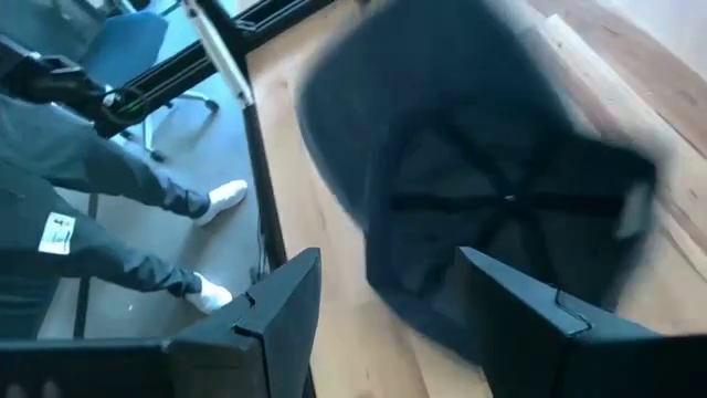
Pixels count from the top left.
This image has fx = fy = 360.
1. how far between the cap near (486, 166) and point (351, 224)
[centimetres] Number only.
14.1
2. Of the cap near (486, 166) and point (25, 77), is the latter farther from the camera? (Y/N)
Y
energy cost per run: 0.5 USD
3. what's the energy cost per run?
0.5 USD
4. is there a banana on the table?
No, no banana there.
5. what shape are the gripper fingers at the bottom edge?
They're blocky and angular with flat faces.
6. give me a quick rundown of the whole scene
A dark blue cap, blurred by motion, is above a light wooden table with its inside showing, near two black gripper fingers. On the left, someone in dark trousers and white shoes is by the table on a grey floor, with a blue chair behind.
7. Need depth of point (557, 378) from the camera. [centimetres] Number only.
6.1
